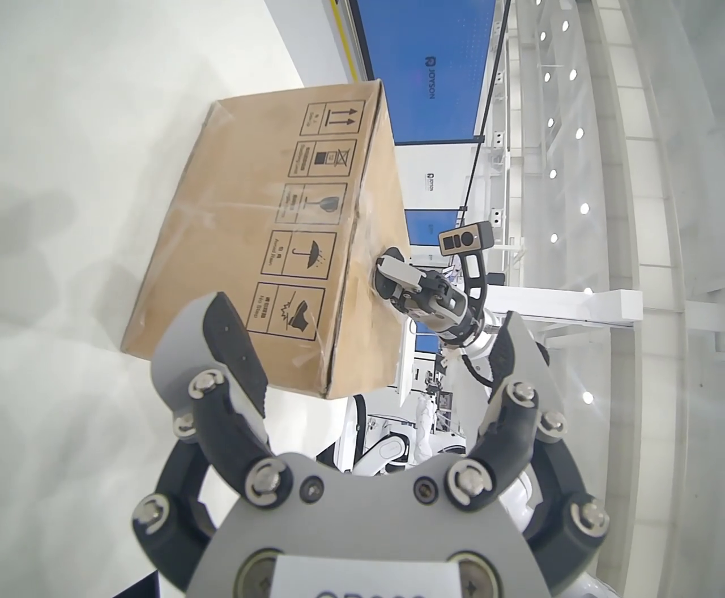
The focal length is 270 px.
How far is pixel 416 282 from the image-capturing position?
0.936 ft

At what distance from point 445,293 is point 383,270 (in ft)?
0.235

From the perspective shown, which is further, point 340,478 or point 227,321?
point 227,321

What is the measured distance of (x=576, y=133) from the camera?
5306 millimetres

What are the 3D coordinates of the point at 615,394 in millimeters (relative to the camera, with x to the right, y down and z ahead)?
(4470, 1743, 4665)

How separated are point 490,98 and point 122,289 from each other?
3.002 meters

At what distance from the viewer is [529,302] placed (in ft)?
17.566

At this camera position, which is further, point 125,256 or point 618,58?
point 618,58

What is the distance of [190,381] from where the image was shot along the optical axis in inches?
3.07

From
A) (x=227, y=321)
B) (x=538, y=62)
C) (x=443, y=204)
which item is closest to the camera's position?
(x=227, y=321)

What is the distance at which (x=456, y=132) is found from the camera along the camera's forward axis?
271.3 centimetres

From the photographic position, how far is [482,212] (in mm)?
6295

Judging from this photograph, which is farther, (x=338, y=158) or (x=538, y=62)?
(x=538, y=62)

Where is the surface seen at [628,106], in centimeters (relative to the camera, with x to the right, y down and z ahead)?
(462.2, -345.1, 434.6)

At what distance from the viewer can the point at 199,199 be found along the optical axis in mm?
211

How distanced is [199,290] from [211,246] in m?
0.034

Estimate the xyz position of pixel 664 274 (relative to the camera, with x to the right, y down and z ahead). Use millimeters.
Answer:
(4832, -405, 4102)

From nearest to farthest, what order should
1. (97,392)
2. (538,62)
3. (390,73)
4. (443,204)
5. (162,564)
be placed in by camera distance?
(162,564) → (97,392) → (390,73) → (443,204) → (538,62)

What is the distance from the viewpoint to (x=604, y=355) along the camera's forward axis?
193.60 inches

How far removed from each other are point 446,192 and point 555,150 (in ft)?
13.679

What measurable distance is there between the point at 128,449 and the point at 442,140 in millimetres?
3352

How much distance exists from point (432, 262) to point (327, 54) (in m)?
4.526

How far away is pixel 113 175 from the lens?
0.561 ft
